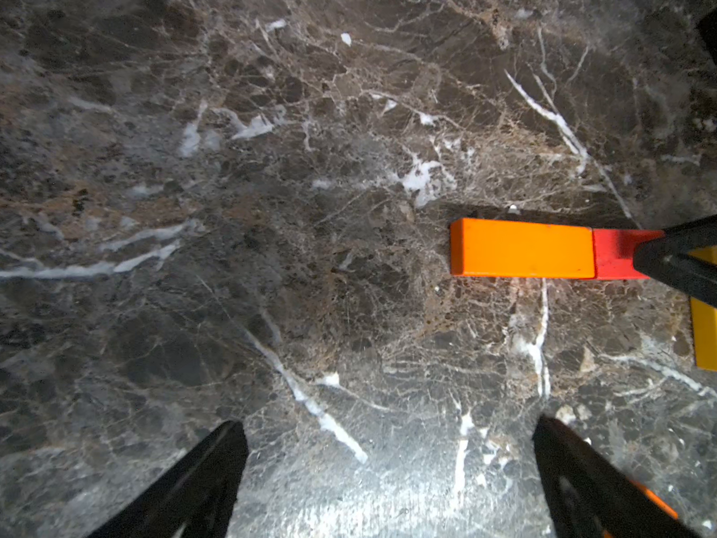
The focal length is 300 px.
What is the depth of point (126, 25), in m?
0.141
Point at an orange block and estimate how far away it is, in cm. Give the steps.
Pixel: (493, 247)
Opposite edges: (522, 276), (523, 222)
Size in the image = sqrt((523 - 522)^2 + (276 - 222)^2) = 54 px
Physical size: about 2.9 cm
Distance from the camera = focal length * physical size / size in the image = 300 * 2.9 / 54 = 16.1 cm
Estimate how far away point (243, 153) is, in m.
0.150
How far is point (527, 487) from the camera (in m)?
0.172
